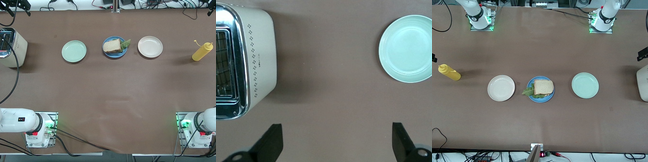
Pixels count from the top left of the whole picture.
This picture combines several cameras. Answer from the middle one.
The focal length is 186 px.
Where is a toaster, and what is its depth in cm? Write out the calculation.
Position in the image: (253, 60)
Opposite edges: (236, 6), (236, 118)
Span in pixels = 118 - 6 = 112 px
True span: about 24.0 cm
Depth = focal length * true span / span in pixels = 186 * 24.0 / 112 = 39.9 cm
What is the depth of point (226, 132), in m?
0.599
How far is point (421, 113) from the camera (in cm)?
59.7
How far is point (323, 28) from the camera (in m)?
0.544
